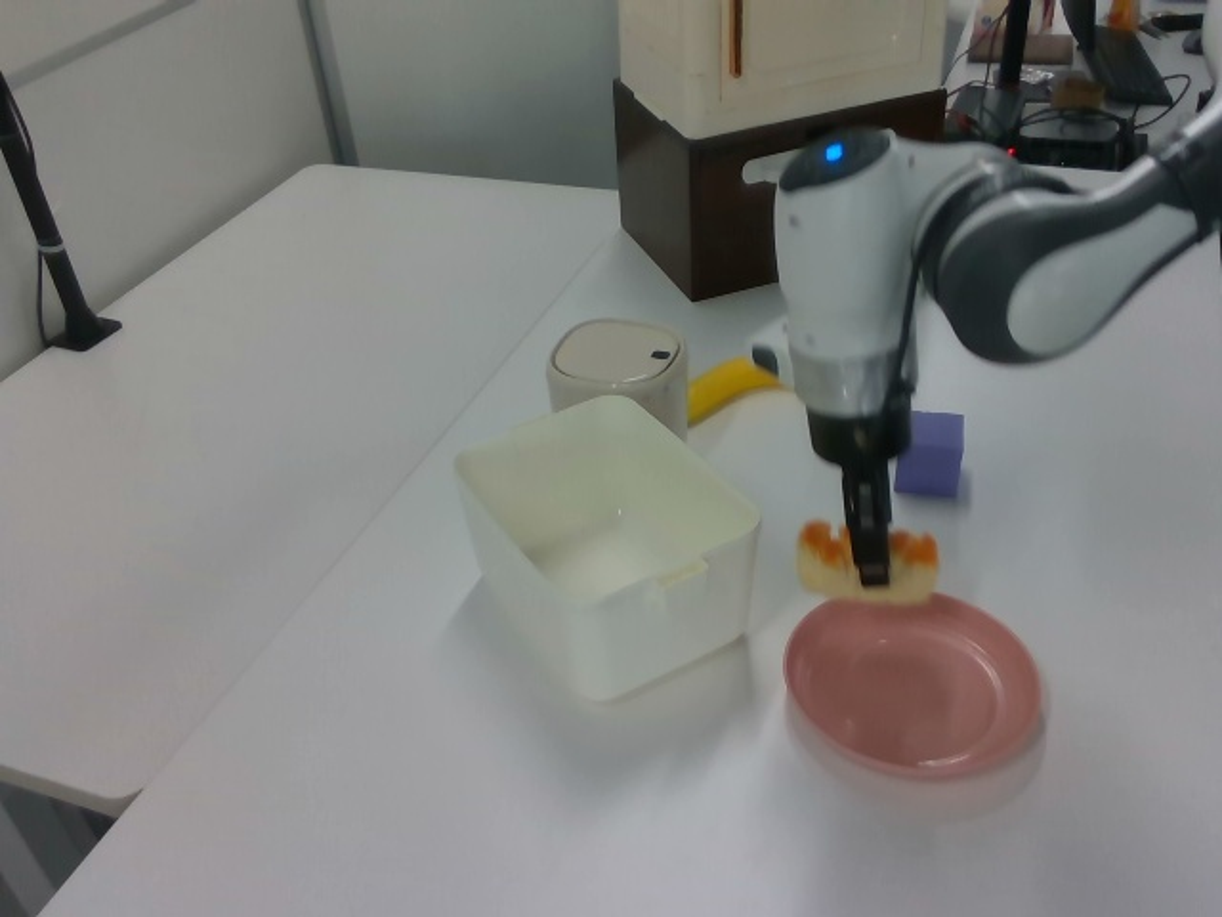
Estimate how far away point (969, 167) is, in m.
0.734
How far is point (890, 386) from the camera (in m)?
0.790
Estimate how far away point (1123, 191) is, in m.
0.664
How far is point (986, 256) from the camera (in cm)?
66.9
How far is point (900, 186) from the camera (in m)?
0.722
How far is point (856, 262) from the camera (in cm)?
72.7
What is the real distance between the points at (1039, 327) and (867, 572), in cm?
28.5
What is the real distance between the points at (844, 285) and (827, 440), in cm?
13.7
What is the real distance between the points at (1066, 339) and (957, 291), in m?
0.069
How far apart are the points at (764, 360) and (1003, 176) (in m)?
0.215
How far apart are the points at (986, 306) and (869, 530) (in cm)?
21.2
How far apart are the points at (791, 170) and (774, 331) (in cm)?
14.3
